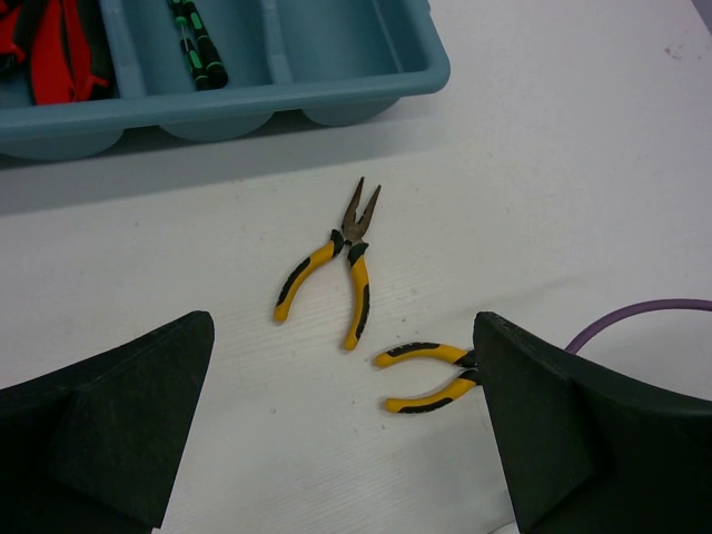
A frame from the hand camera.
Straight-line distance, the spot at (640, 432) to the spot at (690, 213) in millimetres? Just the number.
583
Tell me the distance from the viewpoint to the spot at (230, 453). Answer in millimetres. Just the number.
322
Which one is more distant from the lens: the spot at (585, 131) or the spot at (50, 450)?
spot at (585, 131)
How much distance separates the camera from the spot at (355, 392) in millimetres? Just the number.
357
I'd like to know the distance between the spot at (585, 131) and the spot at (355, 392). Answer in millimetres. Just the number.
411
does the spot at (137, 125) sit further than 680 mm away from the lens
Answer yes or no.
No
